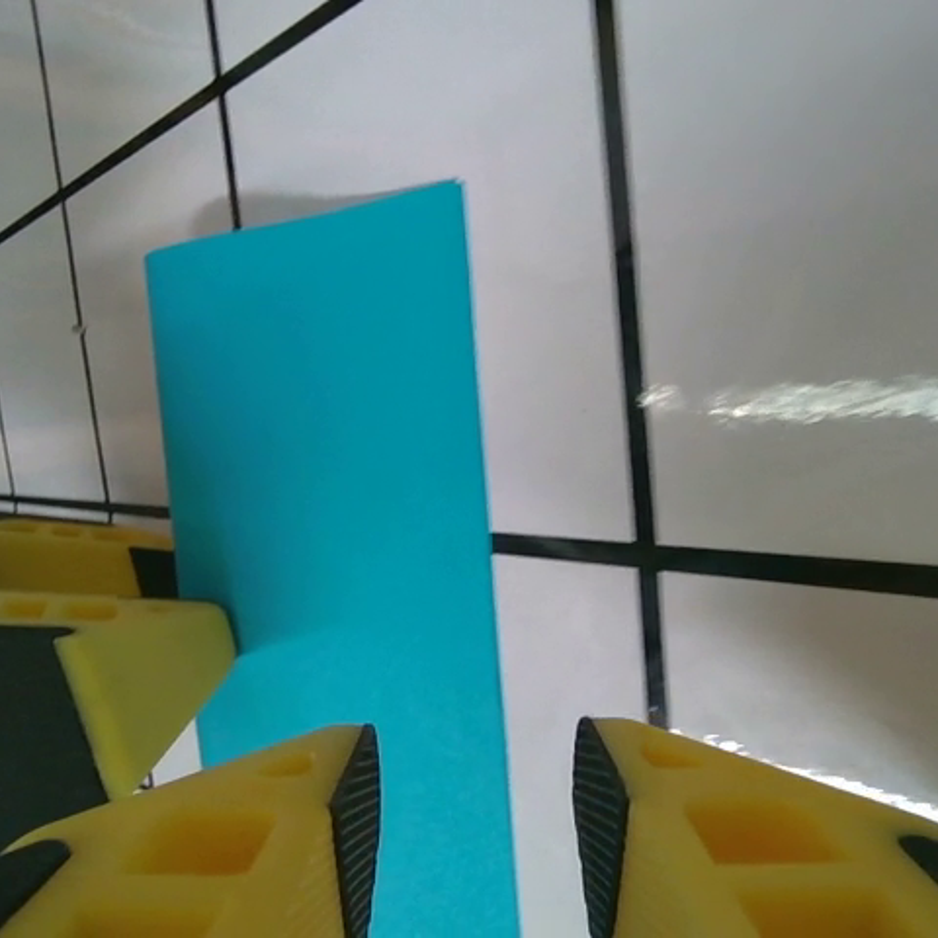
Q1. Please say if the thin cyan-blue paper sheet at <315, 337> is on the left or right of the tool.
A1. left

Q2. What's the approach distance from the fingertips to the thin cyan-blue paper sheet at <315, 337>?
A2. about 8.2cm

